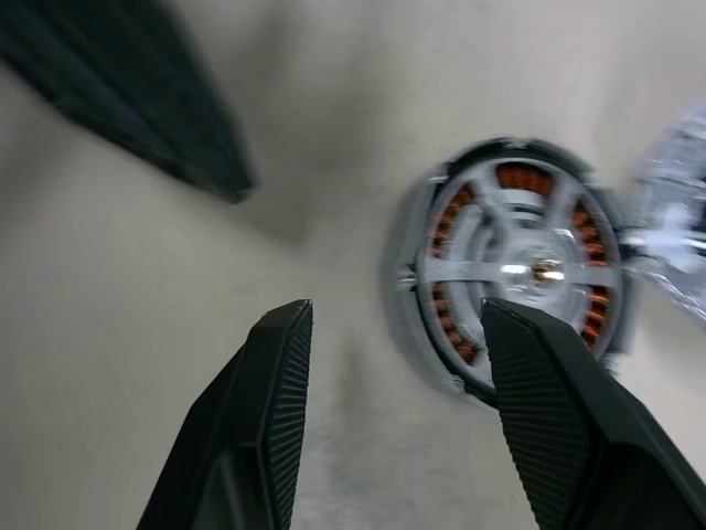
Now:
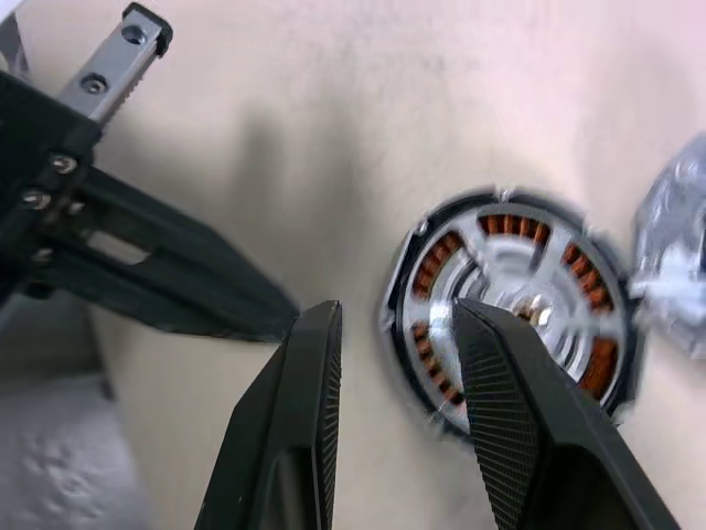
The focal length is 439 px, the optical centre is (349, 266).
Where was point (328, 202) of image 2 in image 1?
[329, 145]
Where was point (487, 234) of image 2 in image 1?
[501, 187]
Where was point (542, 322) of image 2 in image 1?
[550, 278]
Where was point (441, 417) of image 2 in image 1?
[461, 379]
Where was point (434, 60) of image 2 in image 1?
out of view
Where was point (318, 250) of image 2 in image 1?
[321, 198]
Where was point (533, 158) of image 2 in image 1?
[532, 106]
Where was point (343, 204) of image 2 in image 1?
[346, 148]
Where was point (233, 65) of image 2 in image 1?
out of view
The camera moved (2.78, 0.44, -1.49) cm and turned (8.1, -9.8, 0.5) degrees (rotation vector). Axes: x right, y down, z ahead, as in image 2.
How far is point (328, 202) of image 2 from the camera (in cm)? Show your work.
In image 1: (329, 145)
Lens distortion: small
Without the rotation = (329, 145) rotated by (-8.1, 9.8, -0.5) degrees = (403, 209)
Disparity in x = 403 - 328 = 75 px
Pixels from centre = 403 - 349 = 54 px
Depth = (focal length * move right - pixels from centre * move ahead) / disparity = (439 * 2.78 - 54 * (-1.49)) / 75 = (1220.42 - (-80.46)) / 75 = 1300.88 / 75 = 17.3 cm
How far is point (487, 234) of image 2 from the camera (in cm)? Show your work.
In image 1: (501, 187)
Lens distortion: small
Without the rotation = (501, 187) rotated by (-8.1, 9.8, -0.5) degrees = (588, 245)
Disparity in x = 588 - 487 = 101 px
Pixels from centre = 588 - 349 = 239 px
Depth = (focal length * move right - pixels from centre * move ahead) / disparity = (439 * 2.78 - 239 * (-1.49)) / 101 = (1220.42 - (-356.11)) / 101 = 1576.53 / 101 = 15.6 cm
